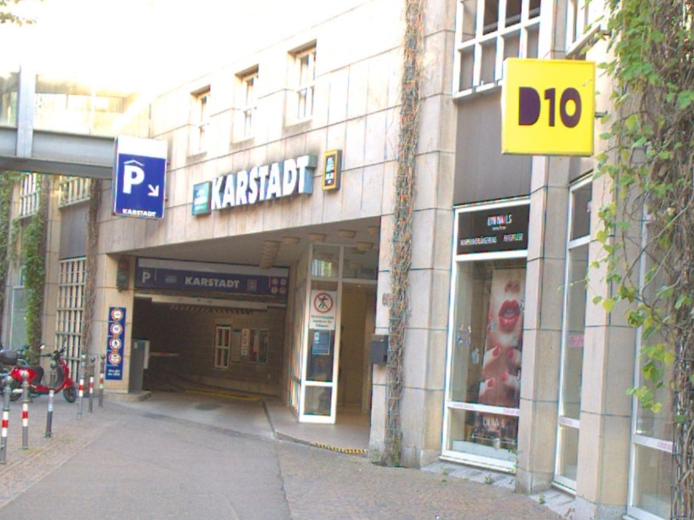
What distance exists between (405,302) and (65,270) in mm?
20256

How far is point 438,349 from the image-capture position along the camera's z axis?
1757 cm

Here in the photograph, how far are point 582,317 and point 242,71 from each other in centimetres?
1126

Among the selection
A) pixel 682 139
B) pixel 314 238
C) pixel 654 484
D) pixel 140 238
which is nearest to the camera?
pixel 682 139

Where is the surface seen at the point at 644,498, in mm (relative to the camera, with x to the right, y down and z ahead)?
(2590, 1979, 11682)

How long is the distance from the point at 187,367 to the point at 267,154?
19088 millimetres

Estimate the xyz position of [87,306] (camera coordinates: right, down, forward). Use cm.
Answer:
(-609, 103, 3199)

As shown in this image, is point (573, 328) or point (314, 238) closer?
point (573, 328)

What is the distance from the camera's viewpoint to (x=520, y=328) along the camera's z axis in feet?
54.2

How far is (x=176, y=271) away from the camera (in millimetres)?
31910

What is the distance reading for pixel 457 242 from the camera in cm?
1765

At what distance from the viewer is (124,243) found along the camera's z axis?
30414 mm

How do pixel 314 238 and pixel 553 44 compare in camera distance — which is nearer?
pixel 553 44

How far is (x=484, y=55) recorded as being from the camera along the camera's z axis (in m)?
17.2

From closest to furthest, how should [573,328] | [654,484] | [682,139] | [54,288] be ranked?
[682,139] < [654,484] < [573,328] < [54,288]

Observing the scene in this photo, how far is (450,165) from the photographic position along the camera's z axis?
58.0 feet

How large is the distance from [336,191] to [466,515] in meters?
8.60

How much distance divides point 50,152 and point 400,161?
12265mm

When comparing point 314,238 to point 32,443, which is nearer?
point 32,443

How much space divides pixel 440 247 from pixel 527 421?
10.6 ft

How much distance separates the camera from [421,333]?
58.3 ft

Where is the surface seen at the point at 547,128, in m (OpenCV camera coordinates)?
(1.79, -1.11, 12.20)

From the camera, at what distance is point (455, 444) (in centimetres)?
1759
